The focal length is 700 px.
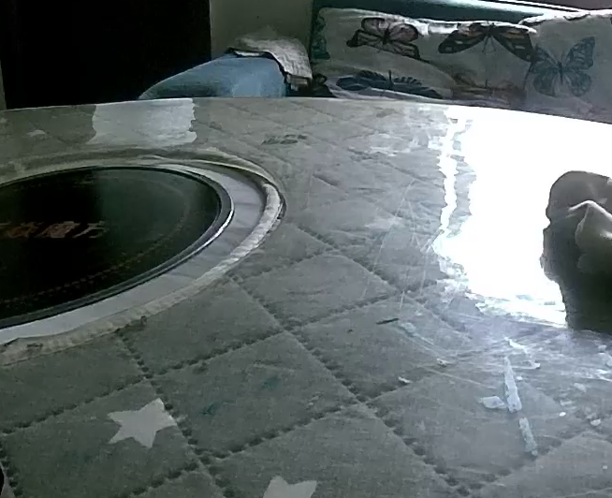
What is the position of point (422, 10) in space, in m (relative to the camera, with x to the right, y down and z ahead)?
(0.309, -0.685, 1.872)

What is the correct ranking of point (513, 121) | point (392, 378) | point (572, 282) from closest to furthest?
point (392, 378) < point (572, 282) < point (513, 121)

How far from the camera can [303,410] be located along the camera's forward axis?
8.18 inches

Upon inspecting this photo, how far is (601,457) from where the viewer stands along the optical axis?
0.182 metres

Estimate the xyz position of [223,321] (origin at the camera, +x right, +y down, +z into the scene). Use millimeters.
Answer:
(-31, 27, 261)

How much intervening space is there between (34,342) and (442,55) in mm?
1653

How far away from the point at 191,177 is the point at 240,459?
0.913 ft

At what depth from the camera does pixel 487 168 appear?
1.450 feet

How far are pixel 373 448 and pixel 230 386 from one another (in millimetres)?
56

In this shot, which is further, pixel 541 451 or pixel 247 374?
pixel 247 374

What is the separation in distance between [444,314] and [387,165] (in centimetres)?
20.0

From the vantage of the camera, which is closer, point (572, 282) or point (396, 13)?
point (572, 282)

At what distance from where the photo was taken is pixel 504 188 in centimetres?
40.3

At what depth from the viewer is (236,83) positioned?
147.2 cm

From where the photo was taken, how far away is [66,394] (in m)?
0.221

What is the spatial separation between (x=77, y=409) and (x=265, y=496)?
0.076 m

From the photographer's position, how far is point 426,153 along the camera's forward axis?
46.6 cm

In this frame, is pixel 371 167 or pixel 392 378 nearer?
pixel 392 378

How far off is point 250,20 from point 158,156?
67.80 inches

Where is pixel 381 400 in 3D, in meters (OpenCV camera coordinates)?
(0.023, 0.047, 0.212)

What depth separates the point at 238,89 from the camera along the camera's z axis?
57.77 inches

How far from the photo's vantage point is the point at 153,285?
0.297 metres

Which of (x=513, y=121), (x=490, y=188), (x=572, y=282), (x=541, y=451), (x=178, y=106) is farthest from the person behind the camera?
(x=178, y=106)
